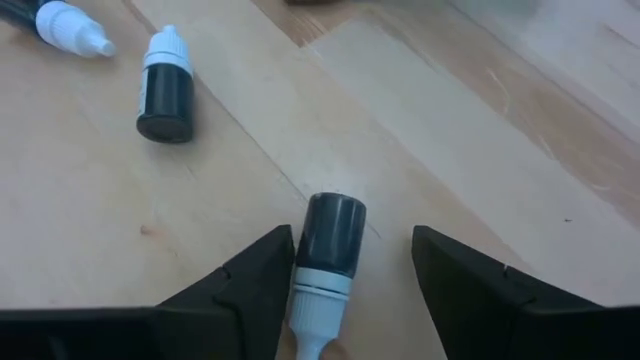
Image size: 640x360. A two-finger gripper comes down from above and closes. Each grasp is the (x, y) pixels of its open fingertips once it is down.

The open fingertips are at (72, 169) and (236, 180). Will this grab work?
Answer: No

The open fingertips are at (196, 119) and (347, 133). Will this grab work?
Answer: No

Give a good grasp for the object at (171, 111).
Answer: [[123, 88], [227, 83]]

